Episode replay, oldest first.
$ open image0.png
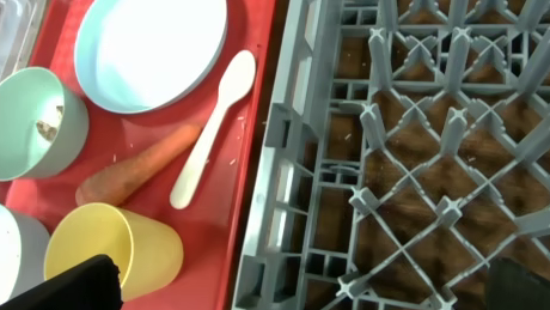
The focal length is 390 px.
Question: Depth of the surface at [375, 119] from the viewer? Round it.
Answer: 24 cm

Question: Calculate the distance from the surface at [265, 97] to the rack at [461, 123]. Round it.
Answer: 19 cm

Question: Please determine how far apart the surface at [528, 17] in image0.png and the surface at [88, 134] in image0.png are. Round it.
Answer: 43 cm

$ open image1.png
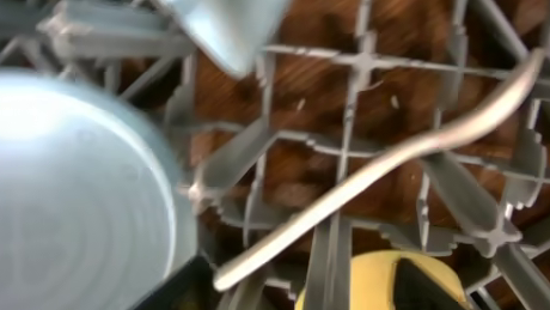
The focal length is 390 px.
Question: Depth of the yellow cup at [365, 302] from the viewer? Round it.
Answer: 14 cm

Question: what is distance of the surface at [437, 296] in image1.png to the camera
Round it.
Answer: 7 cm

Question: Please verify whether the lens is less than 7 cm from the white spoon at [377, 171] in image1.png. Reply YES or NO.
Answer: NO

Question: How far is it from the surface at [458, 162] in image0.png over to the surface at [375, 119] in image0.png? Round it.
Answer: 9 cm

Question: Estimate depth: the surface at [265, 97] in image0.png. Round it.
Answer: 36 cm

